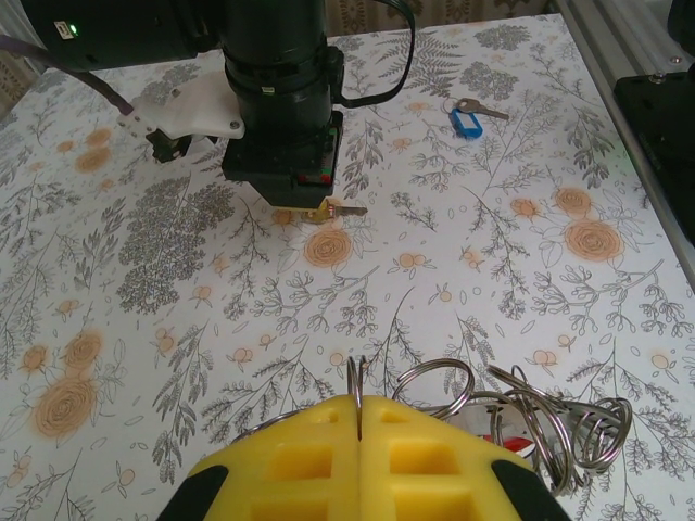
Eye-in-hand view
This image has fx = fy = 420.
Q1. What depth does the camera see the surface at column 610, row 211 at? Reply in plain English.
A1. The estimated depth of the surface at column 610, row 211 from the camera is 32.8 cm.

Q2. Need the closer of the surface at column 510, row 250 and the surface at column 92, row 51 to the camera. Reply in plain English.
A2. Comparing the surface at column 510, row 250 and the surface at column 92, row 51, the smaller distance from the camera belongs to the surface at column 92, row 51.

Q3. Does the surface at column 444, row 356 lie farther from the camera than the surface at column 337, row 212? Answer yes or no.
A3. No

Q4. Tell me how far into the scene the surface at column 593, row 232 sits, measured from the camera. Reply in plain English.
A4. Looking through the camera, the surface at column 593, row 232 is about 31.9 cm away.

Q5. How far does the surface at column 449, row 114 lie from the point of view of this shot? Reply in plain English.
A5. Along the camera's viewing axis, the surface at column 449, row 114 is 42.4 cm out.

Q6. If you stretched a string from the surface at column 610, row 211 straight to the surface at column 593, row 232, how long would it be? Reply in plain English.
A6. The straight-line distance between the surface at column 610, row 211 and the surface at column 593, row 232 is 2.8 cm.

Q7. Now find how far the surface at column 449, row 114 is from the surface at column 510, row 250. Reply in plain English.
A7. A straight line from the surface at column 510, row 250 to the surface at column 449, row 114 would be 17.5 cm long.

